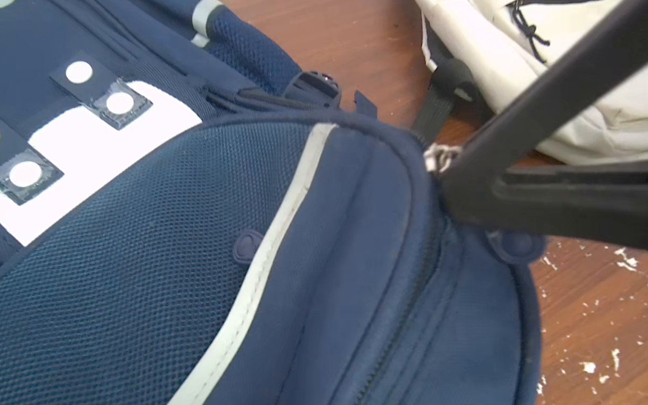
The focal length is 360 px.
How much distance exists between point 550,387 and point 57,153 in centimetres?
29.7

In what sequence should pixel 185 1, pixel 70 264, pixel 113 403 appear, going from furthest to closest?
pixel 185 1, pixel 70 264, pixel 113 403

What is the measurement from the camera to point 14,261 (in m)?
0.130

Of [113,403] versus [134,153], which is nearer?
[113,403]

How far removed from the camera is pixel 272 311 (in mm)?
121

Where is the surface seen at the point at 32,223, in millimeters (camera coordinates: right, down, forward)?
(-137, 9, 154)

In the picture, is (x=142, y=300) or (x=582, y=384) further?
(x=582, y=384)

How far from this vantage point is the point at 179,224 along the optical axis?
14.3 cm

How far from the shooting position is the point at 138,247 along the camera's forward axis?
0.444 feet

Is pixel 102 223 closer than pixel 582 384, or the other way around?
pixel 102 223

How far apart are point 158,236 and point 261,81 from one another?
5.59 inches

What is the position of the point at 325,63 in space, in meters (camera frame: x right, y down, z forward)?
(-0.002, -0.122, 0.367)

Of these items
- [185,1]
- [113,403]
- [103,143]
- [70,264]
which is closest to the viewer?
[113,403]

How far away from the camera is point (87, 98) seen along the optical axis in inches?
8.00

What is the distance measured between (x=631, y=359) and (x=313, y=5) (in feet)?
1.321

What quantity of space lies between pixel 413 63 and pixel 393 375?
1.070 ft

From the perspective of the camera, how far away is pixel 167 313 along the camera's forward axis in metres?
0.124

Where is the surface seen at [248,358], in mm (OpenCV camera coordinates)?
(-26, 50, 114)

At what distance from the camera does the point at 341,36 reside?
0.393 metres

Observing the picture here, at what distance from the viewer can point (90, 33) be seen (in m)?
0.233

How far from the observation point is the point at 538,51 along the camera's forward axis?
309 millimetres

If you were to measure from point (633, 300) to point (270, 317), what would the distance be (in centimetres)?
24.6

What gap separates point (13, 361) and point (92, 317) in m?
0.029
